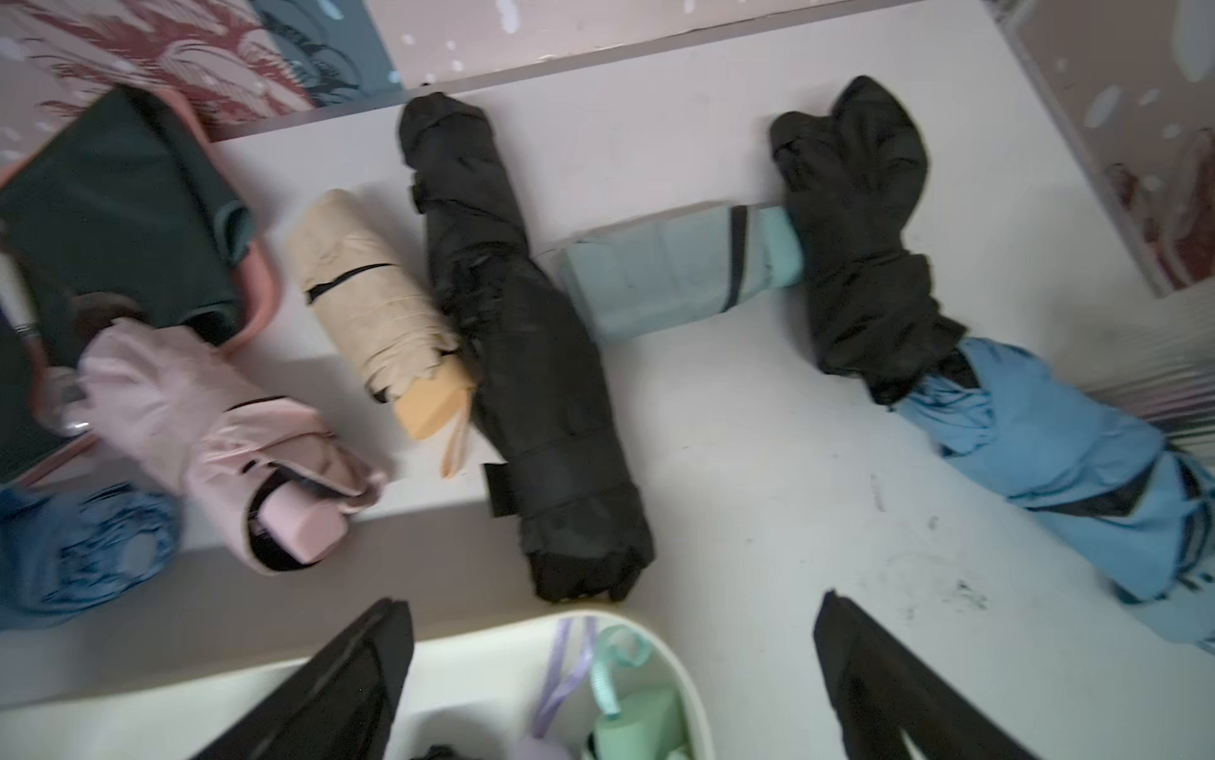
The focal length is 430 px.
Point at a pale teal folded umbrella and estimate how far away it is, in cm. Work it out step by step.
Location: (656, 282)
Opposite edges: (659, 213), (687, 323)
Size in the image = √((687 − 659)² + (323 − 213)²) = 114 px
Real size ≈ 7.1 cm
Depth = focal length × real size ÷ size in the image = 430 × 7.1 ÷ 114 = 26.8 cm
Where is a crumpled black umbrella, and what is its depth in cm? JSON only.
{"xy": [862, 249], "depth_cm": 24.4}
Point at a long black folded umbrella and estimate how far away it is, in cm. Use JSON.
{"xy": [527, 370], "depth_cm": 23.4}
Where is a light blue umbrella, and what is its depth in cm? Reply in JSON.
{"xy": [1053, 448], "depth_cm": 21.7}
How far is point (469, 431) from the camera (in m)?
0.29
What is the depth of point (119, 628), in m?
0.27
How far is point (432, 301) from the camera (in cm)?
27.7
